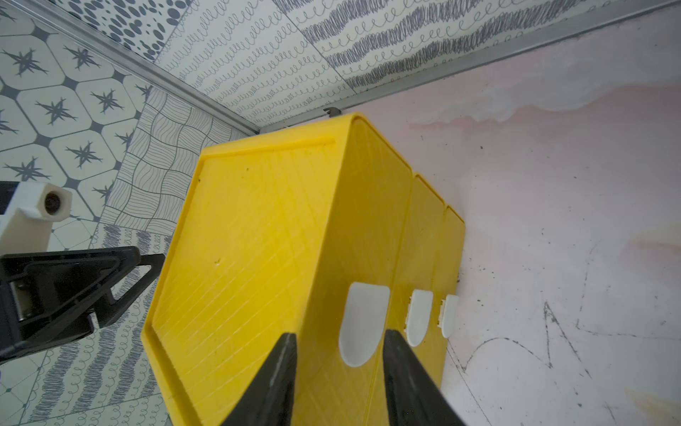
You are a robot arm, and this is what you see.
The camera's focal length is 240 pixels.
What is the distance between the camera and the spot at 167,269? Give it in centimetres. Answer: 23.1 cm
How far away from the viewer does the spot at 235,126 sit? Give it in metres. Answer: 0.693 m
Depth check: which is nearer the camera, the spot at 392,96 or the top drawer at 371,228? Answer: the top drawer at 371,228
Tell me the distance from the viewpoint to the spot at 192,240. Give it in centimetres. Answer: 21.3 cm
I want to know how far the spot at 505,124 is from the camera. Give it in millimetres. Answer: 279 mm
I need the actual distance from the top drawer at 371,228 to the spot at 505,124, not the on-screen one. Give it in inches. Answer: 10.0 in
